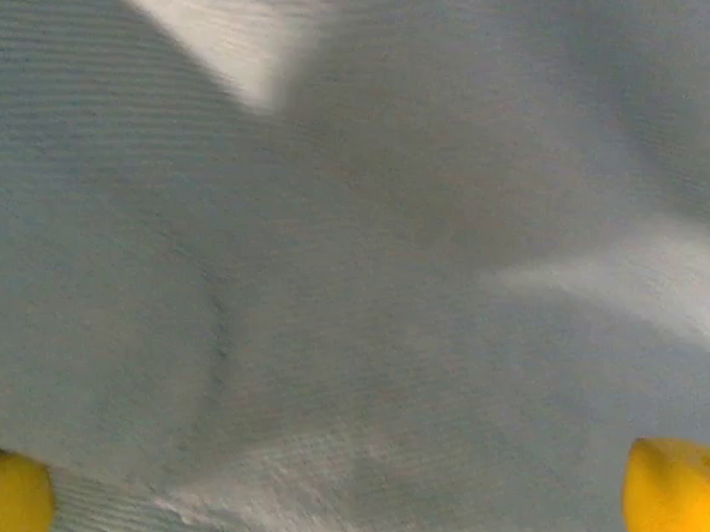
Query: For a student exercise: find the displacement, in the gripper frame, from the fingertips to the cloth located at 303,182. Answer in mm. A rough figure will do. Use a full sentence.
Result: The three-part move needed to put the fingertips on the cloth located at 303,182 is 4 millimetres to the left, 37 millimetres up and 20 millimetres forward.
